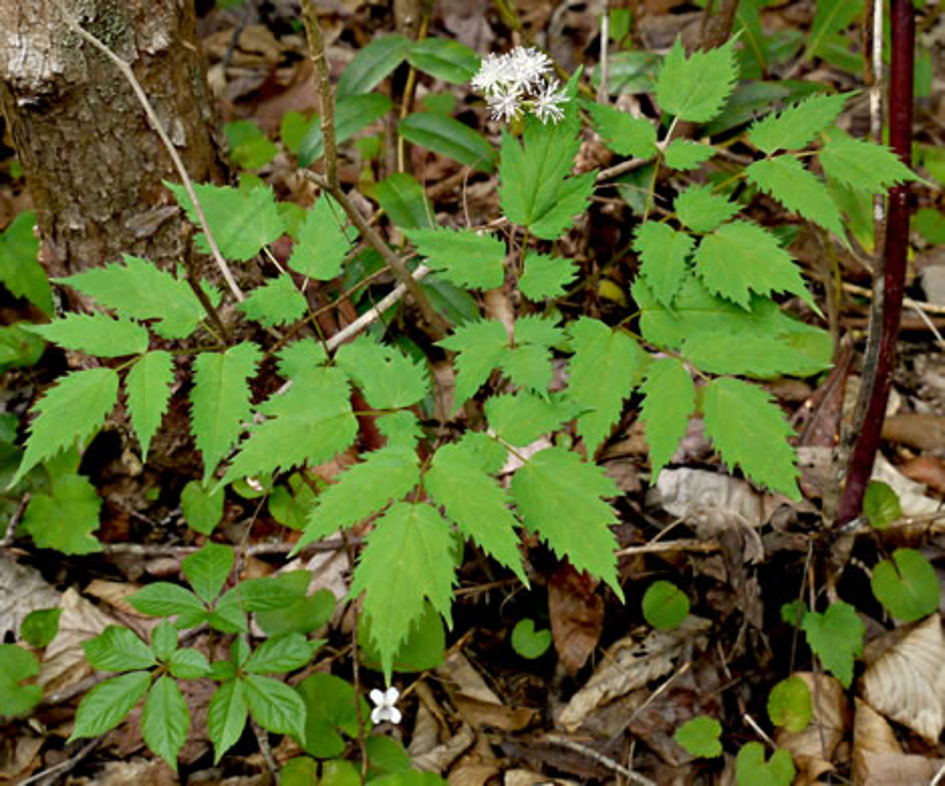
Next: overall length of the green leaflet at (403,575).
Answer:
7.6 centimetres.
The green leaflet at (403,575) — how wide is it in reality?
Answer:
4.0 centimetres.
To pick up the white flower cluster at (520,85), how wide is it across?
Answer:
4.4 centimetres.
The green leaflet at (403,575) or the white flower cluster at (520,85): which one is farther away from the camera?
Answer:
The white flower cluster.
